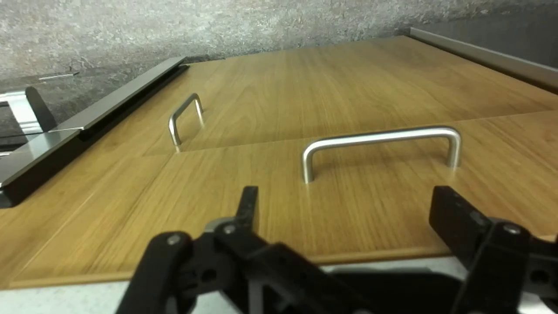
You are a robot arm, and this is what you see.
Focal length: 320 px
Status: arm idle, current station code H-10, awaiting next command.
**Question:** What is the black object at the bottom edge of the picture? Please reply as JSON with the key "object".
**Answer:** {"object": "robot gripper"}

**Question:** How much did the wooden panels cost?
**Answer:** Can't tell from the photo

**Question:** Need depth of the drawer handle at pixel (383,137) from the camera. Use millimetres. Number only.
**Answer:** 212

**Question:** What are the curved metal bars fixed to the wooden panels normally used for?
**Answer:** Pulling the panels open

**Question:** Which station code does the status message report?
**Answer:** H-10

